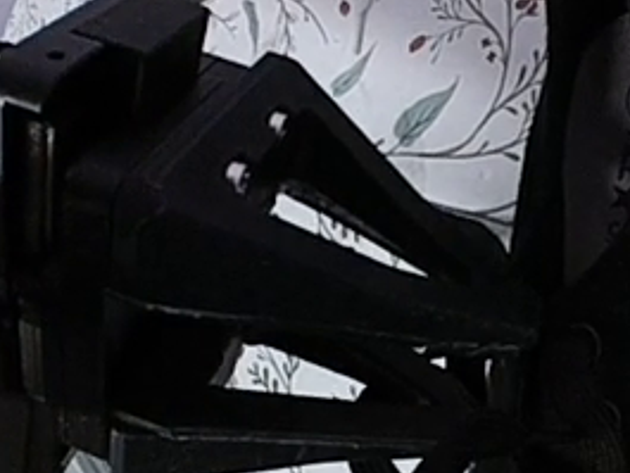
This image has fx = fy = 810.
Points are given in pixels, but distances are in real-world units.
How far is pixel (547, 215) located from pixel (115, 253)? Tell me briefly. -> It's about 0.105 m.
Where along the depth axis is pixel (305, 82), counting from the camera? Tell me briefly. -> The camera is 0.166 m from pixel (305, 82).
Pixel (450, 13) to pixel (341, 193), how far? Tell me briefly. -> Roughly 0.145 m in a straight line.
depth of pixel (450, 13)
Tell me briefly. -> It's about 0.288 m away.
